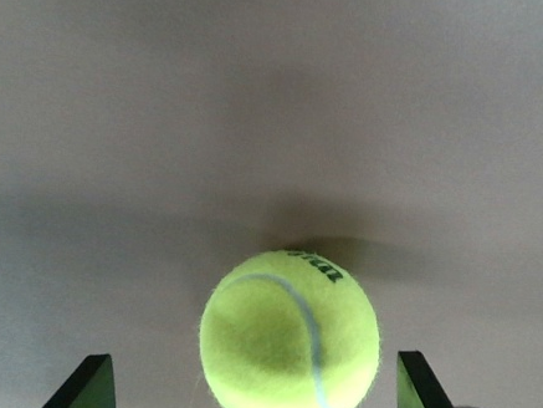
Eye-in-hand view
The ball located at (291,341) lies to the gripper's right.
